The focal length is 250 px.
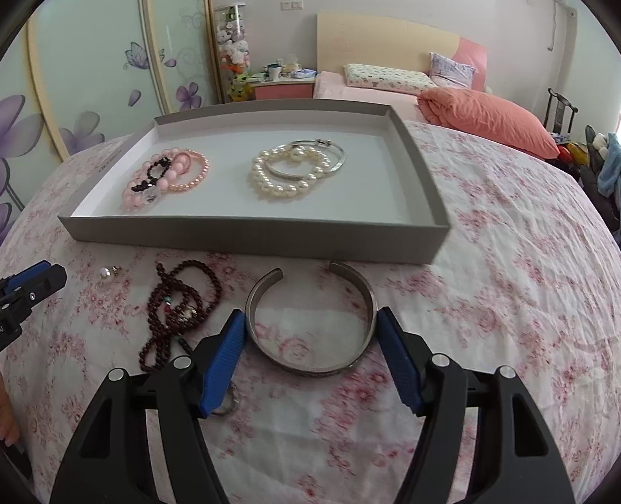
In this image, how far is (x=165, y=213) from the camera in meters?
0.179

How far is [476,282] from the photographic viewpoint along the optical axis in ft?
0.443

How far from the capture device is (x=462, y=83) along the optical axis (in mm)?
1360

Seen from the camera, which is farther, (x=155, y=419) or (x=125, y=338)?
(x=125, y=338)

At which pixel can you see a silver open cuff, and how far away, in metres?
(311, 364), 0.111 metres

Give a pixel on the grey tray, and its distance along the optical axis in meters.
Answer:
[253,233], 0.131 meters

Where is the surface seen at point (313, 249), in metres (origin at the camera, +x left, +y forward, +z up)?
(-0.001, 0.138, 0.002)

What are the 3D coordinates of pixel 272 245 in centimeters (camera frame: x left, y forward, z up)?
(2.2, 13.9, 0.4)

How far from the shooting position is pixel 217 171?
21.3 centimetres

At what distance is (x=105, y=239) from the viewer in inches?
6.08

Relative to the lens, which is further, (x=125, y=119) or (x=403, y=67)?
(x=403, y=67)

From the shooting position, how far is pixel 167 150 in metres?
0.223

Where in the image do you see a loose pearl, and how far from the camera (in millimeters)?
[106, 274], 133 millimeters

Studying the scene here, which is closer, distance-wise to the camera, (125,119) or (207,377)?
(207,377)

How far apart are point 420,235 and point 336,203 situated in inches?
2.95

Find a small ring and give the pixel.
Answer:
(229, 406)

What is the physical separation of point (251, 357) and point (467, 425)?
0.119 meters

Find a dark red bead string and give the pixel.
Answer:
(181, 303)

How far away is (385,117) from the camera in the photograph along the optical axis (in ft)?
0.821

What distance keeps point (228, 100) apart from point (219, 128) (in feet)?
6.604

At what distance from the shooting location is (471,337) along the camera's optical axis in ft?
0.370

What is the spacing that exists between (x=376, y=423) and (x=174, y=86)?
72.04 inches
